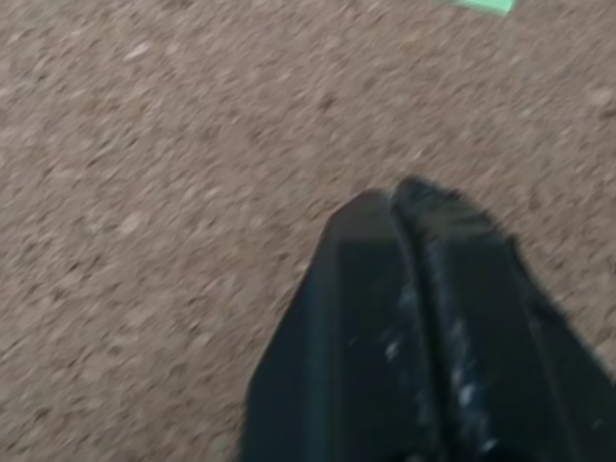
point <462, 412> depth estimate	2.4 in.
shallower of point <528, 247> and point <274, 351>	Point <274, 351>.
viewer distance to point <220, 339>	4.0 in.
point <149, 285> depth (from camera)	4.2 in.
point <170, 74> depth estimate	5.0 in.
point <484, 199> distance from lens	4.3 in.
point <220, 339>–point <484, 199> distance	1.7 in.
